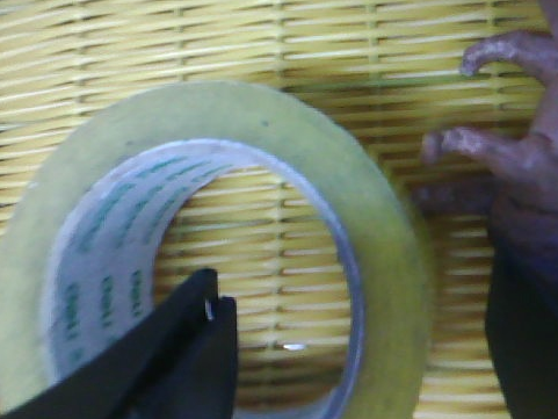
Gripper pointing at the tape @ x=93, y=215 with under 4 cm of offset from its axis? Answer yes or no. no
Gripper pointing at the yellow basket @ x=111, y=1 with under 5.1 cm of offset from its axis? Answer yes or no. no
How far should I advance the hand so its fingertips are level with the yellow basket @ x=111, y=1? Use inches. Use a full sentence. Along the gripper's pointing direction, the yellow basket @ x=111, y=1 lies ahead of the fingertips by 4 in.
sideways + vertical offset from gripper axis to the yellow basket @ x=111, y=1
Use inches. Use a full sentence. The gripper should go 3 in to the left and 2 in up.
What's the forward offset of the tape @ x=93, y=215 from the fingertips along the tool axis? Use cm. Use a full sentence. Projected onto the approach axis, the distance from the fingertips to the tape @ x=93, y=215 comes to 3 cm.
